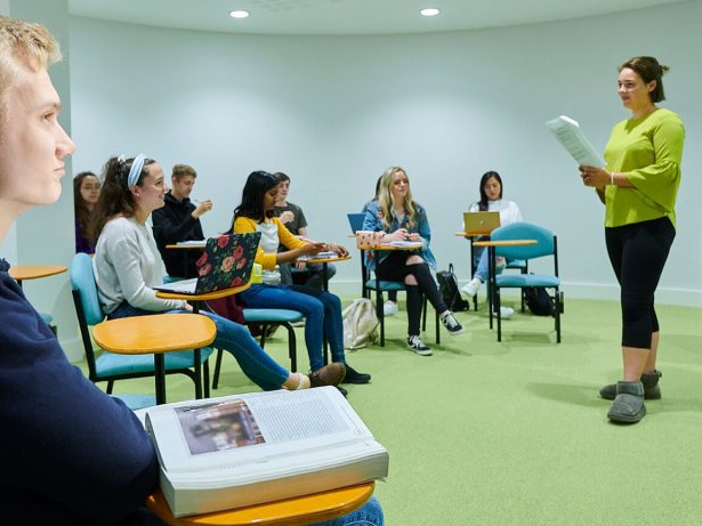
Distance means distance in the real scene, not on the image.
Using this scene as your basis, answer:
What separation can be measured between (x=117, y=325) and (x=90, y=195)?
3.30 m

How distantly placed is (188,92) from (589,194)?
15.5 feet

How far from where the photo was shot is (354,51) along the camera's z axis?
873 centimetres

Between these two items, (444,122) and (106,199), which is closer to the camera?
(106,199)

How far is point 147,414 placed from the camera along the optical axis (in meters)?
1.06

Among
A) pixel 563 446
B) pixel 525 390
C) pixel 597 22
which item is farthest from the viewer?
pixel 597 22

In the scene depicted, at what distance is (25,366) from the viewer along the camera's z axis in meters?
0.72

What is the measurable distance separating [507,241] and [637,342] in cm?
215

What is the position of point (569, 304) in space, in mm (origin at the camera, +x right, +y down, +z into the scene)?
(2304, 446, 7637)

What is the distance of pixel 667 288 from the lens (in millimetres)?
7740

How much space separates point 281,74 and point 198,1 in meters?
1.92

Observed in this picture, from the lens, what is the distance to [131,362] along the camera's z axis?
8.26 ft

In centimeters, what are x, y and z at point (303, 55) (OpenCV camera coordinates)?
(-61, -258, 867)

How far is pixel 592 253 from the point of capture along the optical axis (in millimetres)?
8147

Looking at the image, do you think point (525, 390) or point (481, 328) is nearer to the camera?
point (525, 390)

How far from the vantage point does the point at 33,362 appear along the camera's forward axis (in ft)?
2.40

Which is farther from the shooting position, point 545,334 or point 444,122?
point 444,122

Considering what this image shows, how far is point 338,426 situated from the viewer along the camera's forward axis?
1.02 metres

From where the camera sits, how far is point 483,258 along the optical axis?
6.97 metres

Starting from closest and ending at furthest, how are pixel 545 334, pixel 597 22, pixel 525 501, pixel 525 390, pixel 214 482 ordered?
pixel 214 482 < pixel 525 501 < pixel 525 390 < pixel 545 334 < pixel 597 22

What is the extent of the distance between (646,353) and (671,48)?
204 inches

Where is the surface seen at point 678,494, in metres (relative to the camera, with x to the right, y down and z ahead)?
(1.19, 0.85, 2.64)

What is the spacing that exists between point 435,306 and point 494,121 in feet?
12.4
